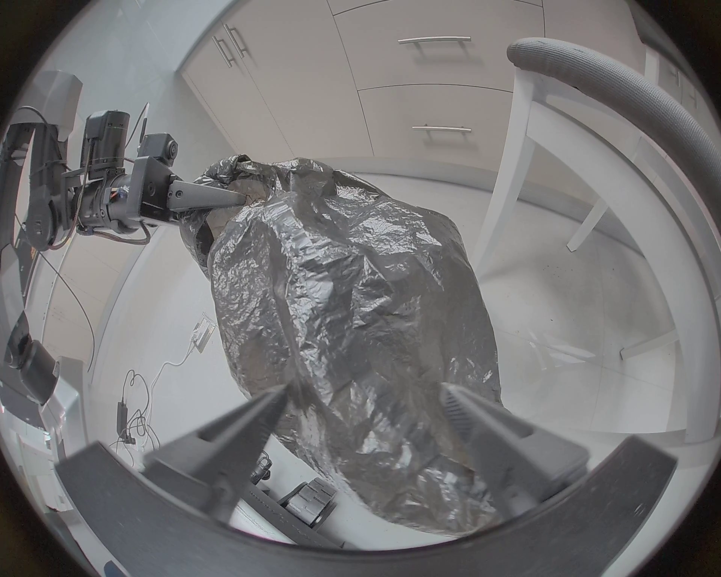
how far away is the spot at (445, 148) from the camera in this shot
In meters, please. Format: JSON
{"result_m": 0.446}
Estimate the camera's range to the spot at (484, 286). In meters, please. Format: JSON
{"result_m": 0.418}
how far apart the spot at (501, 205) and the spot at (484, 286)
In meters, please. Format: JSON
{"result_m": 0.250}
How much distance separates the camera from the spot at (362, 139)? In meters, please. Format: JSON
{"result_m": 0.534}
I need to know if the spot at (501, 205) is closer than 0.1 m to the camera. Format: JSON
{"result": false}
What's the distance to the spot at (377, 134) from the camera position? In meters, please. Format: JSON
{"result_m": 0.496}
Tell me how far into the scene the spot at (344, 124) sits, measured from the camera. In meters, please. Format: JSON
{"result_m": 0.503}
